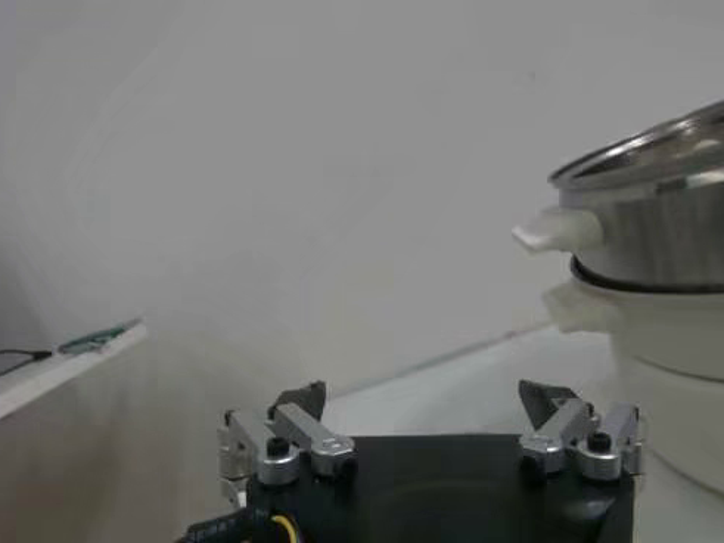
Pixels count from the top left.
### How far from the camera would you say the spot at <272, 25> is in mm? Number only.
647

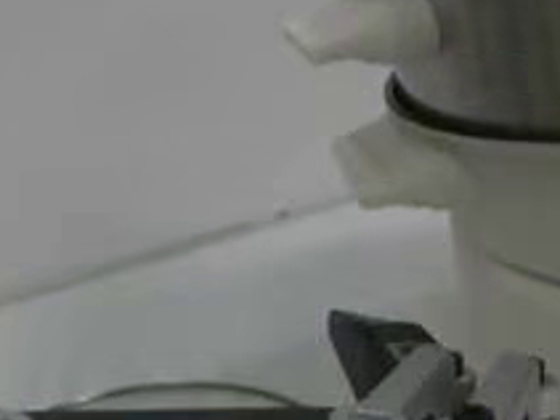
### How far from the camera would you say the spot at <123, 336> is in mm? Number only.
583

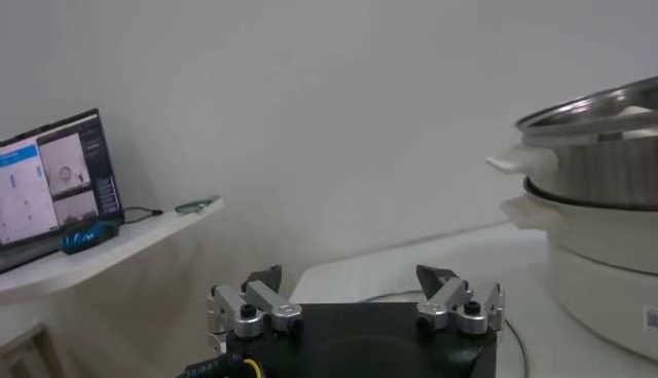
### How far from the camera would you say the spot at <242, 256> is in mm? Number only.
804

